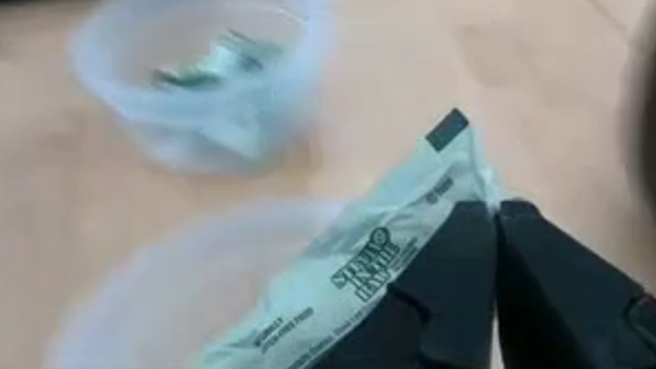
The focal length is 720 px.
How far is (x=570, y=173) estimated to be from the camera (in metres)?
0.29

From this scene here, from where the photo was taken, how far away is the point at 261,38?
33.6 cm

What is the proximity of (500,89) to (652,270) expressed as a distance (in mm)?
124

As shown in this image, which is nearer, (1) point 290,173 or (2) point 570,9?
(1) point 290,173

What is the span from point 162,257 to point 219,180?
103 mm

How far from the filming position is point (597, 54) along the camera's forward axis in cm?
35.5

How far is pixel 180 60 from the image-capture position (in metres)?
0.34

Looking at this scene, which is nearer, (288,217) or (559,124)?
(288,217)

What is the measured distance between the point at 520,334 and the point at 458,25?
1.068 feet

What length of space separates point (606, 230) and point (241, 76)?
0.16 metres

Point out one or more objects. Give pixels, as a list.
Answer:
- sachet [431, 230]

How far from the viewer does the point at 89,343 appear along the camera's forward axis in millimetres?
199

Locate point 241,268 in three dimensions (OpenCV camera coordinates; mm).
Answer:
(-25, 25, 228)

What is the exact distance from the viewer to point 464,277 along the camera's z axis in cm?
7.8

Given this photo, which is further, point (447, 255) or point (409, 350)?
point (447, 255)

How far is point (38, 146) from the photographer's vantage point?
0.35 meters

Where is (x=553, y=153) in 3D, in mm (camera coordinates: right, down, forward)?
(99, -13, 303)

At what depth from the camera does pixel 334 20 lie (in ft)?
1.33
